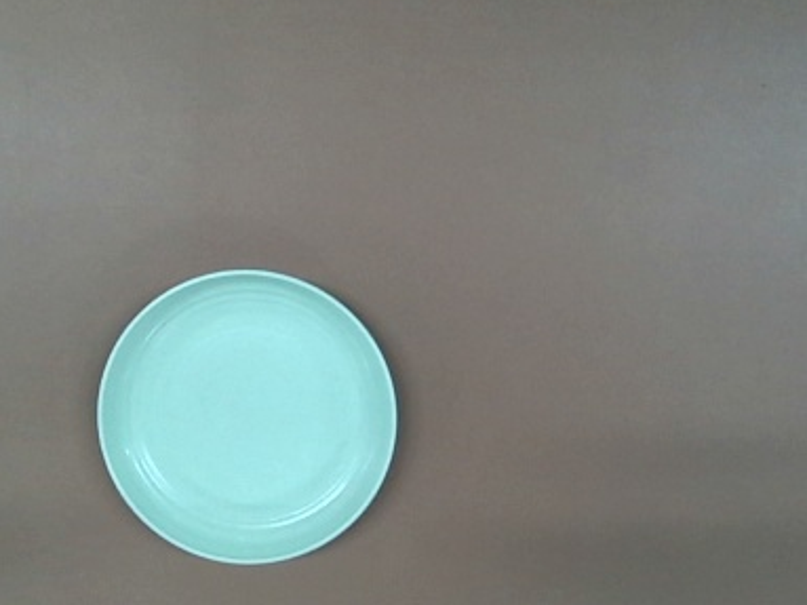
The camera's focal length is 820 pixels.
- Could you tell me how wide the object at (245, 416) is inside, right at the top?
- 188 millimeters
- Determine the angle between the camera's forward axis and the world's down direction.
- 5°
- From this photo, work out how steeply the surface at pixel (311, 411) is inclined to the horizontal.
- 2°
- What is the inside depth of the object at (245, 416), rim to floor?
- 17 millimeters
